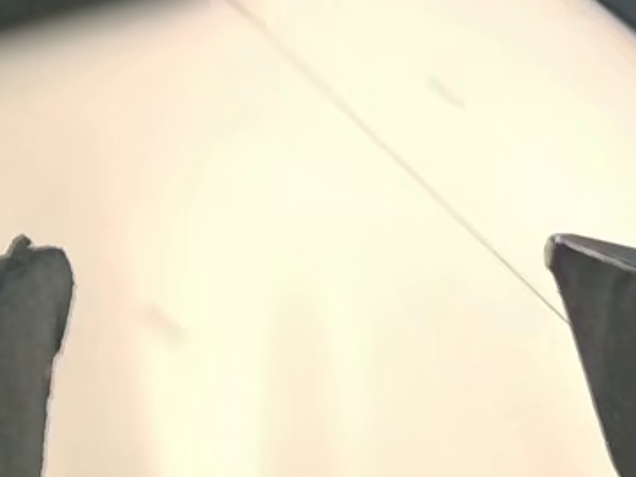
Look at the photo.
Could you check which is nearer to the camera, the point at (260, 27) or the point at (622, 359)? Tell me briefly.
The point at (622, 359) is nearer the lens.
Would the point at (559, 15) be farther from the viewpoint than the point at (304, 113)? Reply YES or NO.
YES
Would the point at (207, 325) be more than 6 inches from the camera in this shot? Reply YES or NO.
YES
